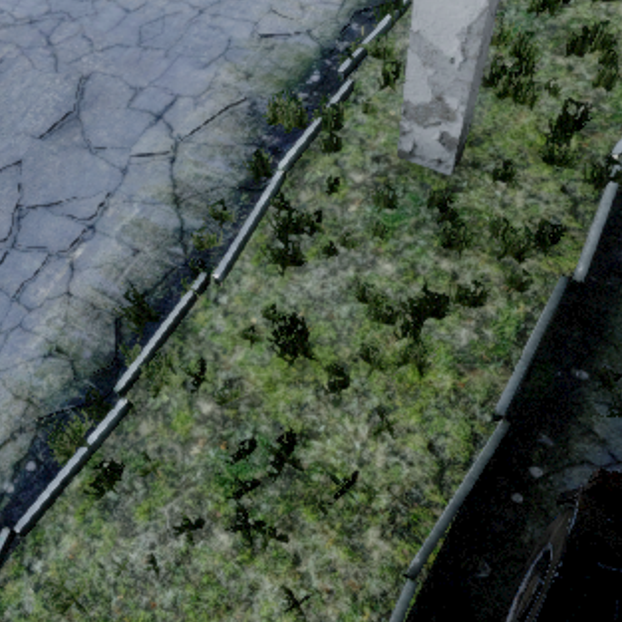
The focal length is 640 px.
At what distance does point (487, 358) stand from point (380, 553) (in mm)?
1948

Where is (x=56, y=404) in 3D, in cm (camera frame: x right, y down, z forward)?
(-249, 91, 587)

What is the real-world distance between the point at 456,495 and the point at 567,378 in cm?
146

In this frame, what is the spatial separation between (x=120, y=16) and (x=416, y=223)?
5.35 meters

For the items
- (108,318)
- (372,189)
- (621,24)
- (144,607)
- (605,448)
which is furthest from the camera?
(621,24)

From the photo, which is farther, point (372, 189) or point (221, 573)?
point (372, 189)

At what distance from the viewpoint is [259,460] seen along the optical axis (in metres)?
5.68

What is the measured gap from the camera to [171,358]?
604 centimetres

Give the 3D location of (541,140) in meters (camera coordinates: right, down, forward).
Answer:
(2.31, -1.80, 7.18)

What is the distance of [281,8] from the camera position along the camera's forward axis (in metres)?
8.34

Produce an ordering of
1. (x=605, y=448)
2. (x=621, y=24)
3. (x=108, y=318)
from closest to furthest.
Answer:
(x=605, y=448)
(x=108, y=318)
(x=621, y=24)

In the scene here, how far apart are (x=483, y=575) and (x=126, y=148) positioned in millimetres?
5757

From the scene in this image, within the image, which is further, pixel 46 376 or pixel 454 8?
pixel 46 376

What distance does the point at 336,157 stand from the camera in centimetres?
721

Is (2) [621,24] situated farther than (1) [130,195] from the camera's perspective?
Yes

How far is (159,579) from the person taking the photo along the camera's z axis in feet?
17.2

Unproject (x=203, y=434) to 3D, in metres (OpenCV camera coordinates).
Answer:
(-1.01, 1.12, 5.79)

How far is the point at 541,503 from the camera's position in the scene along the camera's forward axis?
551cm

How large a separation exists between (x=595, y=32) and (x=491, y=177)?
7.17ft

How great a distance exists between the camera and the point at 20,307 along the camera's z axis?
6473mm

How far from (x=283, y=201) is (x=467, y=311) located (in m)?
2.16

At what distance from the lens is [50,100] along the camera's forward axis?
7.81m

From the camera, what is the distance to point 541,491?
5547 mm
